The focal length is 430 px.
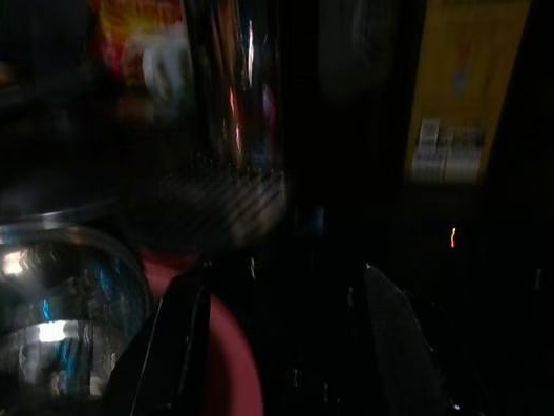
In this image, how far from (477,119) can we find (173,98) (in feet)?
1.13

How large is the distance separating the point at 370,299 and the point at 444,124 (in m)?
0.24

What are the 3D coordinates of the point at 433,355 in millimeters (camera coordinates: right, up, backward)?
(28, -26, -76)

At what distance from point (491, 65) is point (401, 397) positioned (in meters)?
0.28

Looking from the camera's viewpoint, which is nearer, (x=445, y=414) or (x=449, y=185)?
(x=445, y=414)

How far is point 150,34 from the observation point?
540 mm

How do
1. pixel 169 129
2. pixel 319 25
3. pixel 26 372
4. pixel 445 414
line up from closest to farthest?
pixel 445 414
pixel 26 372
pixel 319 25
pixel 169 129

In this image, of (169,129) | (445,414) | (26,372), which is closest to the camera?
(445,414)

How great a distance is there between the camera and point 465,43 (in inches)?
11.37

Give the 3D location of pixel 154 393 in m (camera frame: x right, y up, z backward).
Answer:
(-0.019, -0.029, -0.066)

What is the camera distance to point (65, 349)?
0.586 feet

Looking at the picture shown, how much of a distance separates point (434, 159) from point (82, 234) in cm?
25.8

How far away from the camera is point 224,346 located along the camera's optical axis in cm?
17.4

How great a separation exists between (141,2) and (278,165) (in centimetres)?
37.6

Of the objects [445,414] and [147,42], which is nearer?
[445,414]

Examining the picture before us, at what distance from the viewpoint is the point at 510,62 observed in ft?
0.95

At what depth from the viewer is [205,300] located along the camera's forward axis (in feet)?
0.30

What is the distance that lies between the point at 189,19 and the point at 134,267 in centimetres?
19.0

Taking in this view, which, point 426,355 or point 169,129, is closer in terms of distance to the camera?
point 426,355

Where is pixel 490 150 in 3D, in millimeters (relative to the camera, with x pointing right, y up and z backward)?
(157, 42, -321)

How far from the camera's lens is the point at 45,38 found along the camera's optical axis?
51.3 cm

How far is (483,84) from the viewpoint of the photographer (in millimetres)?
299

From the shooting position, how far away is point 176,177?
31.7 cm
